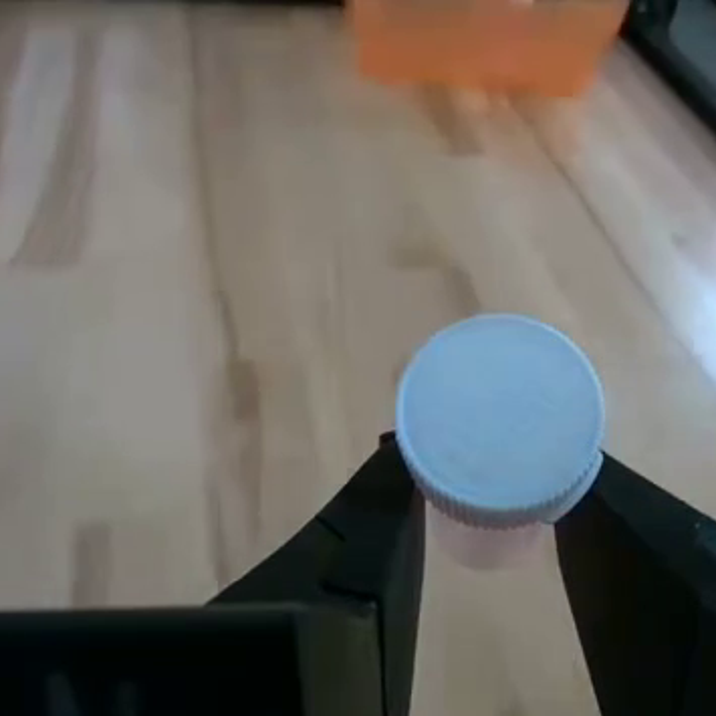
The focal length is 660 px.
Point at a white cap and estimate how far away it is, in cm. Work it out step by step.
Pixel: (499, 410)
Opposite edges: (500, 315), (500, 527)
Span in pixels = 527 - 315 = 212 px
Physical span ≈ 2.7 cm
Distance from the camera = focal length · physical span / span in pixels = 660 · 2.7 / 212 = 8.4 cm
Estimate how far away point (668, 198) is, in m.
0.406
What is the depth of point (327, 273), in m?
0.315
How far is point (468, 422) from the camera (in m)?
0.080
